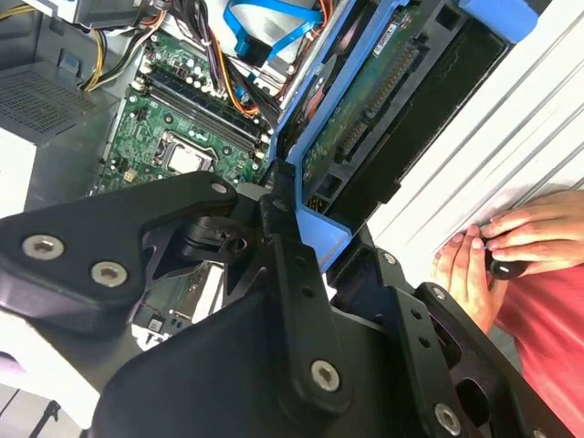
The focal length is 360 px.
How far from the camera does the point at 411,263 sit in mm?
538

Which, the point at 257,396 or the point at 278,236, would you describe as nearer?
the point at 257,396

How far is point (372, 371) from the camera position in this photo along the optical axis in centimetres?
8.2

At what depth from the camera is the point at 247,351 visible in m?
0.07

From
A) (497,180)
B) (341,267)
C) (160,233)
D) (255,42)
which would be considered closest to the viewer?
(160,233)

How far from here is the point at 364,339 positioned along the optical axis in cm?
8.9

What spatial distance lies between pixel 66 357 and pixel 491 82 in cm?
45.8

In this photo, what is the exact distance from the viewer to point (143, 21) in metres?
0.34

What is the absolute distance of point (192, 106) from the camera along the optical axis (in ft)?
1.35

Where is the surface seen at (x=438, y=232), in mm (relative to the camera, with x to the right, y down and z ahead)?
(207, 23, 505)

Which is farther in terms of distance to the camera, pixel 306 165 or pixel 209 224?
pixel 306 165

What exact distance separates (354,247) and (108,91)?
0.40 metres

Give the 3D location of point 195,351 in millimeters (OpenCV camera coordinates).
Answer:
(-18, 25, 68)

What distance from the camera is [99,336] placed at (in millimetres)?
68

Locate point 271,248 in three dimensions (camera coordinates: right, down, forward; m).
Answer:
(-0.005, 0.009, 0.096)

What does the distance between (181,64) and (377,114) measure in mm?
339

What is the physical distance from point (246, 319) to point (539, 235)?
0.45 m

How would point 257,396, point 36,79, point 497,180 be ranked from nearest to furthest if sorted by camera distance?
point 257,396, point 36,79, point 497,180

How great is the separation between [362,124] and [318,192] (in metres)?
0.03

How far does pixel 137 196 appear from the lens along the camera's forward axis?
91 mm

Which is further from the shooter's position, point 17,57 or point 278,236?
point 17,57

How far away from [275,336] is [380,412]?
0.03m

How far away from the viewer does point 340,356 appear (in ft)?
0.24
